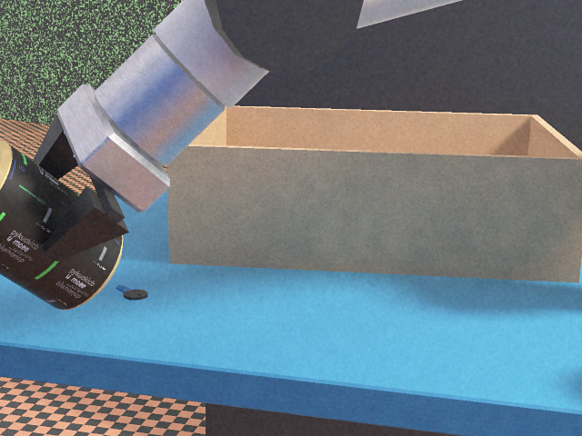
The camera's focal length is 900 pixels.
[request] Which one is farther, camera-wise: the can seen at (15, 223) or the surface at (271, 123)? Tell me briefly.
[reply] The surface at (271, 123) is deeper.
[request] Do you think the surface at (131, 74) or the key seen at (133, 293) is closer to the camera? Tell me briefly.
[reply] It looks like the surface at (131, 74) is nearer.
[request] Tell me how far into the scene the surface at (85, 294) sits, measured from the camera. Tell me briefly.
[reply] Approximately 61.2 cm.
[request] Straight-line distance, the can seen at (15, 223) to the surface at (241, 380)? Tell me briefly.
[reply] The distance is about 20.0 cm.
